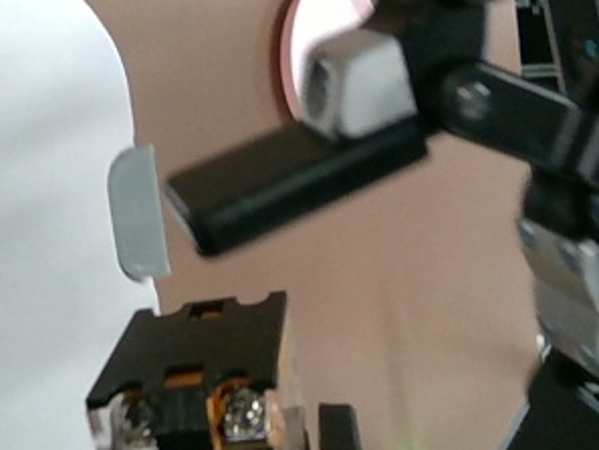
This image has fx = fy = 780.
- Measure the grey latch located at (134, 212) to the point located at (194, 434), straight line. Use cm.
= 26.1
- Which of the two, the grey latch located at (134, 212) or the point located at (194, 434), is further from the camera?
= grey latch
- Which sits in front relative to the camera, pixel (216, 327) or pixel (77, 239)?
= pixel (216, 327)
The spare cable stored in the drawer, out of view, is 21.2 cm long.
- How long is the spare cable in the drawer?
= 21.2 cm
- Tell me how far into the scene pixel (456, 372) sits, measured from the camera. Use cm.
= 110.6
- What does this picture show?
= It shows a close view of a tan surface with a white object on the left, a black block-shaped electrical part with metal screws at the bottom, and blurry black and silver mechanical parts on the right.
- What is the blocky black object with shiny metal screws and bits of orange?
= It looks like an electrical component with screw terminals, such as a contactor or relay.
